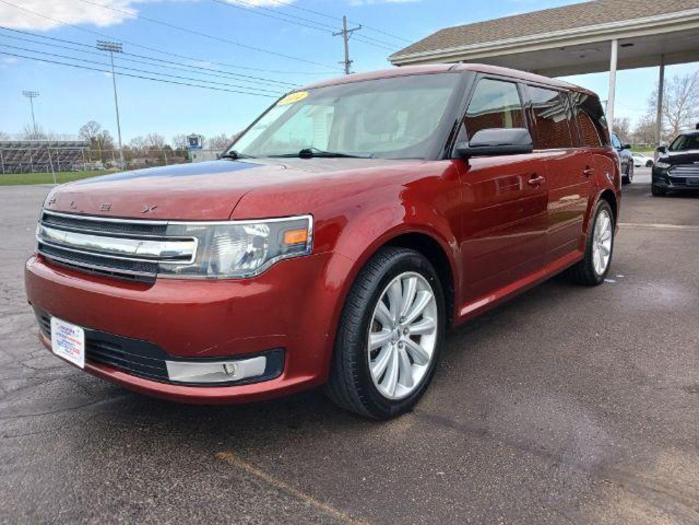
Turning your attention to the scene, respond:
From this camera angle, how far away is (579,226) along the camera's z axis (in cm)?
454

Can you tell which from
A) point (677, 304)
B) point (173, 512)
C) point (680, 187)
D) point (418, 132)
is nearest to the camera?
point (173, 512)

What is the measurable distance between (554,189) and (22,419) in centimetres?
355

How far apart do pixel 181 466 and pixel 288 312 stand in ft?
2.70

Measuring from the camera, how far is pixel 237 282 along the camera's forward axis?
2090 millimetres

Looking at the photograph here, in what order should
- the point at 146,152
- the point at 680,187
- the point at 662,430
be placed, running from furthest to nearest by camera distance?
1. the point at 146,152
2. the point at 680,187
3. the point at 662,430

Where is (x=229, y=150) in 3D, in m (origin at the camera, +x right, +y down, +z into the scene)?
(-0.83, -0.77, 3.85)

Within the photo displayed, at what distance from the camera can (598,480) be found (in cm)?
219

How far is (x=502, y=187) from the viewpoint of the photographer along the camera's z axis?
131 inches

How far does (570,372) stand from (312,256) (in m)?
1.87

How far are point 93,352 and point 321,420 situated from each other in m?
1.09

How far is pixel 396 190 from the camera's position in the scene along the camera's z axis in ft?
8.54

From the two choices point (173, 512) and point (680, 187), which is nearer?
point (173, 512)

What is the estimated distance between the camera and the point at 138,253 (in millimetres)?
2191

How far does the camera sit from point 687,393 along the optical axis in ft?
9.63

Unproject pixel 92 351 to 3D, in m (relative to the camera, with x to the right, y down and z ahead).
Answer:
(-1.10, 0.38, 2.40)

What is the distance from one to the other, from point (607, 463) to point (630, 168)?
18001 millimetres

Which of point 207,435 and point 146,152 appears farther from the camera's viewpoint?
point 146,152

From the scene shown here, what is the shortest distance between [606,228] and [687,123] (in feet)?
240

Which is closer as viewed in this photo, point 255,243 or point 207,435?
point 255,243

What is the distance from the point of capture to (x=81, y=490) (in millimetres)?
2184

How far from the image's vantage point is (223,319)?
207 cm

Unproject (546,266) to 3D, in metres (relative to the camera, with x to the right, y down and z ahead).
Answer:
(1.45, 0.03, 4.10)
